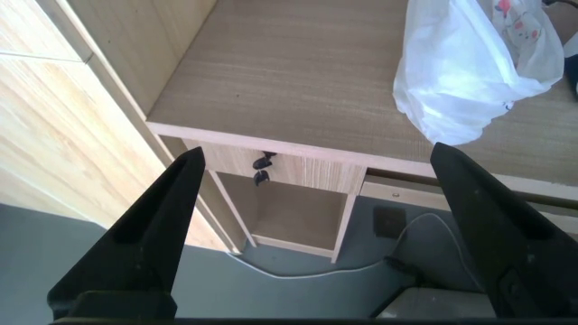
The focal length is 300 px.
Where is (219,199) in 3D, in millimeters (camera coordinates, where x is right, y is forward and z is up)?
(-177, 745, -80)

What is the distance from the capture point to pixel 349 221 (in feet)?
3.576

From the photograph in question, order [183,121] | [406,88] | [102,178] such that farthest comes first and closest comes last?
[102,178], [183,121], [406,88]

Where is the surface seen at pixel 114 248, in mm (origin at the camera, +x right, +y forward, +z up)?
(-47, 78, -22)

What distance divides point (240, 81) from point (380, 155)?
0.242 meters

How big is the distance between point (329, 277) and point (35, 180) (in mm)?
882

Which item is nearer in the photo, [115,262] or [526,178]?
[115,262]

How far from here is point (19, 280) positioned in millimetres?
1036

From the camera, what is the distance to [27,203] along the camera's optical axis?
3.119 feet

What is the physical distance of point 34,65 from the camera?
0.344m

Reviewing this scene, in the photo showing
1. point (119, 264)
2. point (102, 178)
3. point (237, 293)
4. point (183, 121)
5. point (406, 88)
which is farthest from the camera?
point (237, 293)

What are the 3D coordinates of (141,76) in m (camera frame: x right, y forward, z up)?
(-0.206, 0.405, 0.127)

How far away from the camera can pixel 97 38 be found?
0.324 meters

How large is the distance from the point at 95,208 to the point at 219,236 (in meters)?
0.359

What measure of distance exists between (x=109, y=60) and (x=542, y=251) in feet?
1.370

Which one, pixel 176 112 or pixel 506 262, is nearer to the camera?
pixel 506 262

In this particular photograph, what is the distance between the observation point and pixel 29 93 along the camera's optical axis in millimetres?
395

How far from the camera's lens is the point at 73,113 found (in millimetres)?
416

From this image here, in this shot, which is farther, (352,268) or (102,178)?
(352,268)

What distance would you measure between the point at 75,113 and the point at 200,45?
0.731 ft

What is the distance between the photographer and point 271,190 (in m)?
1.027

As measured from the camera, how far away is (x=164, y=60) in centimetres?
45.0

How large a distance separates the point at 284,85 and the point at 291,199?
1.977 feet
